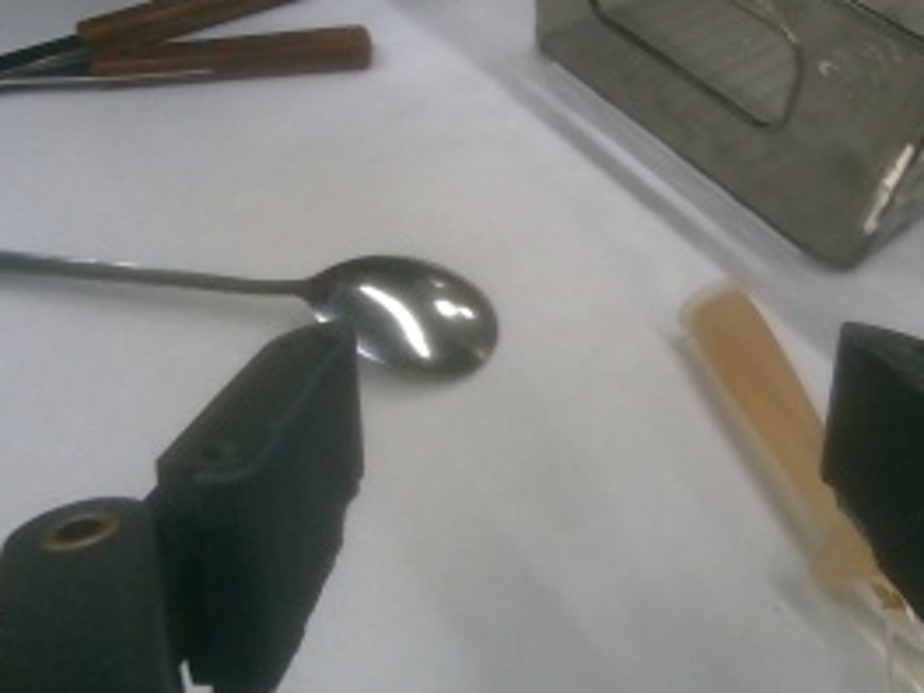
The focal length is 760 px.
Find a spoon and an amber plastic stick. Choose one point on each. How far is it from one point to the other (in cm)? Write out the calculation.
Spoon: at (418, 313), depth ≈ 20.5 cm
Amber plastic stick: at (740, 348), depth ≈ 19.5 cm
Offset in the image plane ≈ 8.4 cm
Depth offset = 20.5 - 19.5 = 1.0 cm
Total distance = √(offset in the image plane² + depth offset²) = √(8.4² + 1.0²) = 8.5 cm
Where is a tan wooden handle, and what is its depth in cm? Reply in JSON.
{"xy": [173, 15], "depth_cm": 28.6}
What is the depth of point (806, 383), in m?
0.203
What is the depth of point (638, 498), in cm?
18.2
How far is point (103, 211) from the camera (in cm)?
23.5
